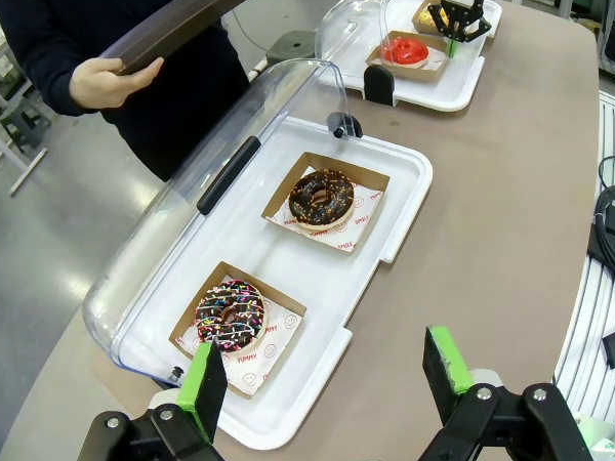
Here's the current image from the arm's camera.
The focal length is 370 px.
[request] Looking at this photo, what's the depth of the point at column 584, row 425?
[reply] From the lens, the point at column 584, row 425 is about 40.4cm away.
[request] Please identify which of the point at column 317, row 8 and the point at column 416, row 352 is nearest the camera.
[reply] The point at column 317, row 8 and the point at column 416, row 352 differ in depth, and the closer of them is the point at column 416, row 352.
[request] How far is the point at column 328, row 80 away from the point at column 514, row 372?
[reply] The point at column 328, row 80 and the point at column 514, row 372 are 43.1cm apart.
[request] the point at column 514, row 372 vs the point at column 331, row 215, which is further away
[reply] Of the point at column 514, row 372 and the point at column 331, row 215, the one sitting further away is the point at column 331, row 215.
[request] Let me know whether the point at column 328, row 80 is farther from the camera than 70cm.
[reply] no
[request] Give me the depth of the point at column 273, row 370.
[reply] From where the picture was taken, the point at column 273, row 370 is about 43.0cm away.
